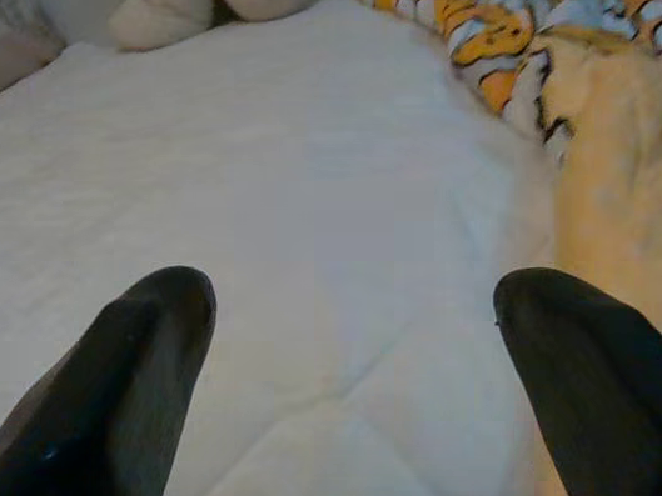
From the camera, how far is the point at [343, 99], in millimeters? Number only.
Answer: 643
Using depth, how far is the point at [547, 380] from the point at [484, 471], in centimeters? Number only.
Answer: 18.9
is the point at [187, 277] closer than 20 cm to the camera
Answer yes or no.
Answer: Yes
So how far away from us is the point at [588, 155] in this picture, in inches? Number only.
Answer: 12.8
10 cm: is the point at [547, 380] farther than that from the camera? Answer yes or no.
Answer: No
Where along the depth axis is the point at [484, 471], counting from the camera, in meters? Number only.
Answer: 0.249
